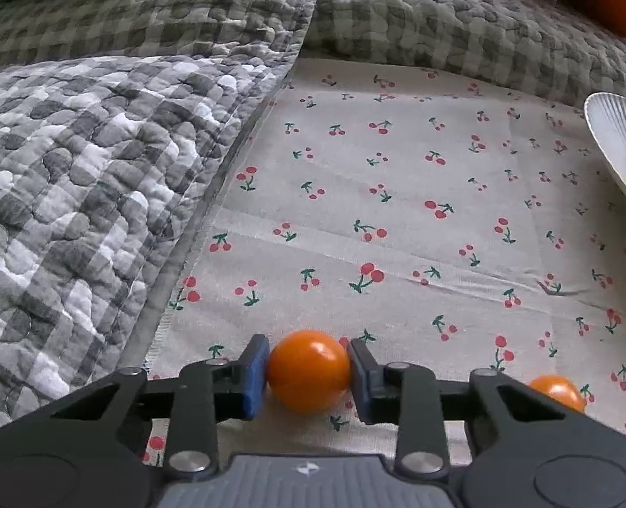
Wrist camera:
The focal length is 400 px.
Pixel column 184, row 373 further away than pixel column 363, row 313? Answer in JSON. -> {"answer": false}
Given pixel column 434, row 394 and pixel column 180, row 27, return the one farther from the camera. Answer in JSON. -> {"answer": "pixel column 180, row 27"}
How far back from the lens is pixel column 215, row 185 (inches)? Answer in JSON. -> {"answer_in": 8.7}
